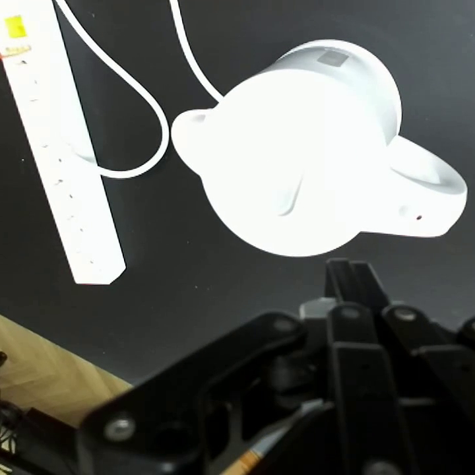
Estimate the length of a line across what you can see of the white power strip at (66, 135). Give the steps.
Real size ~ 6.1 cm
Edges: (30, 146), (87, 129)
Apparent size = sqrt((87 - 30)**2 + (146 - 129)**2) = 59 px
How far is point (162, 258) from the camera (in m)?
0.587
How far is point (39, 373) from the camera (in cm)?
194.4
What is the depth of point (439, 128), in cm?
44.4
